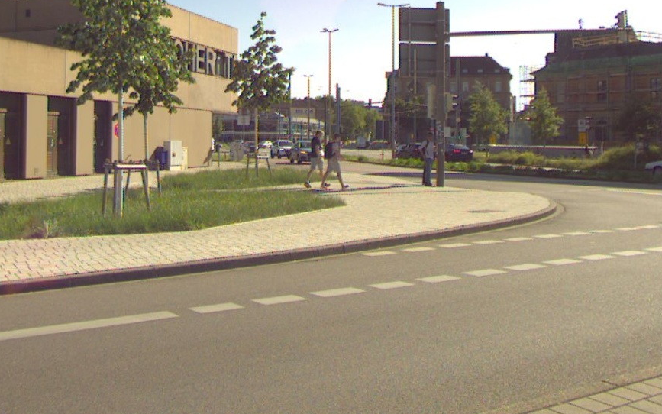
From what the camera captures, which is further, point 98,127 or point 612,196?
point 98,127

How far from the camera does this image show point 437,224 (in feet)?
40.6

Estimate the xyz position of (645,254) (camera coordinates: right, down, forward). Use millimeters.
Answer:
(3719, 504, 9968)

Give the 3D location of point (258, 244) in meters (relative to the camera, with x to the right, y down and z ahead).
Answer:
(-0.94, 0.47, 9.77)

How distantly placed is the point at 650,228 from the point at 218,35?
3054cm

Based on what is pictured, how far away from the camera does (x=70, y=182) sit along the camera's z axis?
72.2ft

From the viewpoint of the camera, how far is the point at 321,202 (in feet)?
56.3

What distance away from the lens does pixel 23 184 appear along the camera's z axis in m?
20.9

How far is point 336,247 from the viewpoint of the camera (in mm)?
10340

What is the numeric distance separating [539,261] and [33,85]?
2035 cm

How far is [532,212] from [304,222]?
560 cm

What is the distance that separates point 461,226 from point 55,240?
21.6 ft

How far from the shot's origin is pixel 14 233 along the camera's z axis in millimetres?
10880

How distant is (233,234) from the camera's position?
10.6 m

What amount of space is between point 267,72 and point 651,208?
14.4 m

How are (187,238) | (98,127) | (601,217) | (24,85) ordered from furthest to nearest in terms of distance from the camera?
(98,127)
(24,85)
(601,217)
(187,238)

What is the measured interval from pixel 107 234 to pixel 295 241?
290cm

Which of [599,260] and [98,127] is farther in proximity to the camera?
[98,127]

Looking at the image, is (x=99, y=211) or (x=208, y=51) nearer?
(x=99, y=211)

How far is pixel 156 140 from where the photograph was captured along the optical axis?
33.6 metres

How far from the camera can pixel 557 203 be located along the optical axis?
18.1m

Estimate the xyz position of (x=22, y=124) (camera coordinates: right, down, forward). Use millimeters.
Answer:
(-10470, -2615, 24277)

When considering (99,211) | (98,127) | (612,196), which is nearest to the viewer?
(99,211)
